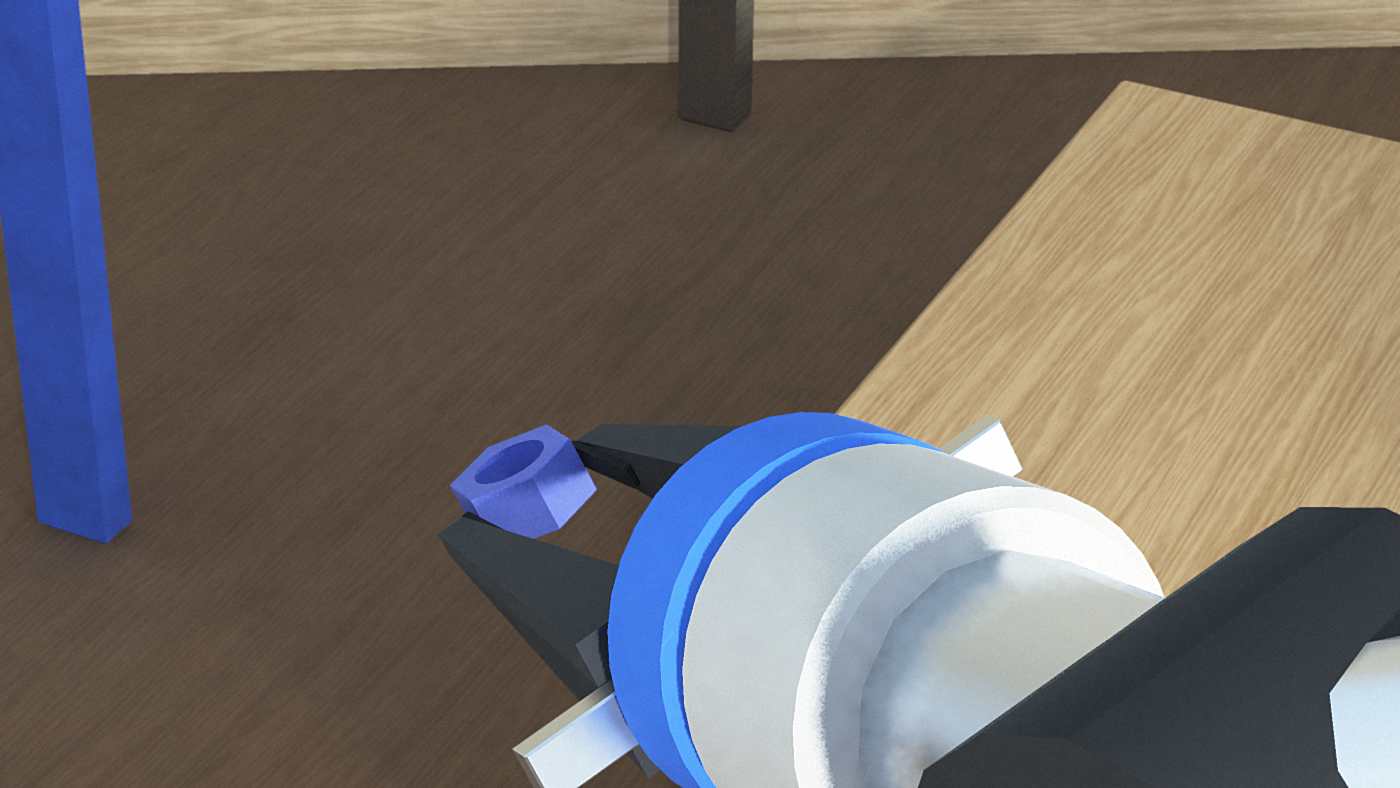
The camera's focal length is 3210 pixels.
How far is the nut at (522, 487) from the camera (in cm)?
70.7
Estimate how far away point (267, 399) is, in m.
2.426
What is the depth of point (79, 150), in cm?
210.7
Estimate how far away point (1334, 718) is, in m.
0.440
